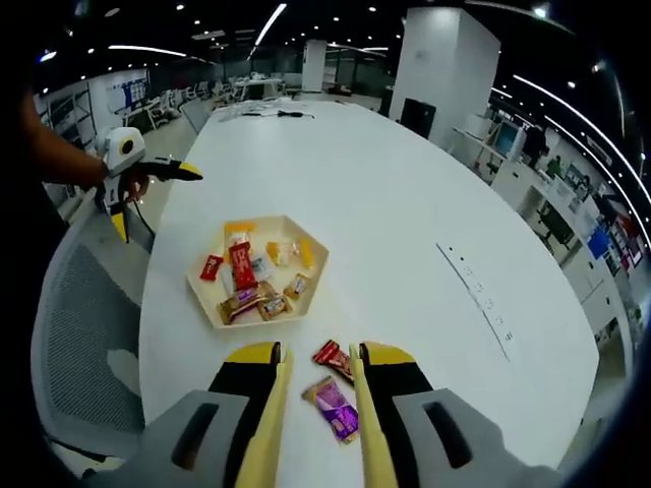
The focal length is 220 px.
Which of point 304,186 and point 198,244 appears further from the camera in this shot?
point 304,186

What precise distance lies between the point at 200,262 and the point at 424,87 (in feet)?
10.190

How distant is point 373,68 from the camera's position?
4107 millimetres

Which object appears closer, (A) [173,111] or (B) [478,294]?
(B) [478,294]

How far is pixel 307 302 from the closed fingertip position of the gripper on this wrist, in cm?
15.3

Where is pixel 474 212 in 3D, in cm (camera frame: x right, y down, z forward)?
(46.9, -11.3, 53.4)

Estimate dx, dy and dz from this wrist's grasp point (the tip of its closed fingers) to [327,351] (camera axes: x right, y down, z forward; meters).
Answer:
(-0.005, 0.072, 0.122)

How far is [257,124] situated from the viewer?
2.886 feet

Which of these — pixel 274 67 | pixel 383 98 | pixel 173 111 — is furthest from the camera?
pixel 274 67

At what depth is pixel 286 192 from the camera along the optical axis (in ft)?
1.588

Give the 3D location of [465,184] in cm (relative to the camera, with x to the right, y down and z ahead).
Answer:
(55.4, -25.2, 66.9)

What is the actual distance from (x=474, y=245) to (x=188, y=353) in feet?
1.996

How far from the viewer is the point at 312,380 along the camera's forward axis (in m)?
0.229

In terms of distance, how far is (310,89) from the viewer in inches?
192.73

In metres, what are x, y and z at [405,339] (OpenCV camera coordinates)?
(0.120, 0.129, 0.274)

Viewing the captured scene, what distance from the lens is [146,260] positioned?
0.339 metres

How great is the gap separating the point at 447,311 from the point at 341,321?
18.5 cm

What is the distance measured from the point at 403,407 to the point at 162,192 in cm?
270.3

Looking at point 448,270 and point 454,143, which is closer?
point 448,270

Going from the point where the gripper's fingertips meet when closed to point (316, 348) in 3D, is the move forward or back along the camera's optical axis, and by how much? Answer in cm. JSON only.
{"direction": "forward", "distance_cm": 13.1}

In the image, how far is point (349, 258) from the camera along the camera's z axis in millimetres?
368

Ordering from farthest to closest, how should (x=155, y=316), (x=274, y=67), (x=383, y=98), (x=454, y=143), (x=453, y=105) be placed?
(x=274, y=67)
(x=383, y=98)
(x=454, y=143)
(x=453, y=105)
(x=155, y=316)

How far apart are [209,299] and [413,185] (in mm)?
594

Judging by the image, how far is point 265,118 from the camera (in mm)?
970

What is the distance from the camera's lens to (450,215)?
50.1 centimetres

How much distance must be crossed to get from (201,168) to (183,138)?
3.751 meters

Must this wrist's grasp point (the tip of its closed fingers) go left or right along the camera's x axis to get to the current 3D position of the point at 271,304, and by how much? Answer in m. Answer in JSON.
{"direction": "left", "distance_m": 0.079}
